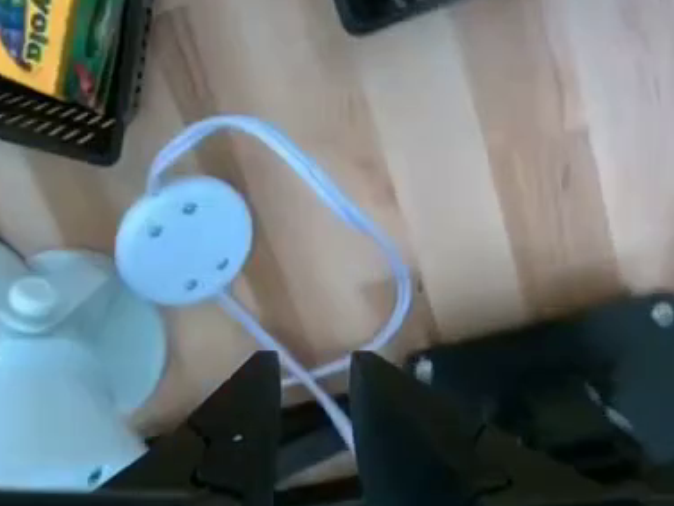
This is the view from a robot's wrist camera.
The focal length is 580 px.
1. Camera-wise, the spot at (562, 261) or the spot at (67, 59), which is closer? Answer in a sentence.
It looks like the spot at (67, 59) is nearer.
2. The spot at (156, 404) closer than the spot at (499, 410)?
Nope
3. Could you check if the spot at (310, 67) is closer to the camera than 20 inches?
Yep
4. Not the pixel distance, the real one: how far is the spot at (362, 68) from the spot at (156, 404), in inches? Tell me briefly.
approx 8.6 inches
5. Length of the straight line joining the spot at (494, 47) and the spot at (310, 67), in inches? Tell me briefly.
About 3.2 inches.
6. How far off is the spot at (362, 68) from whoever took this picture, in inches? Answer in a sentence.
Its depth is about 10.7 inches.
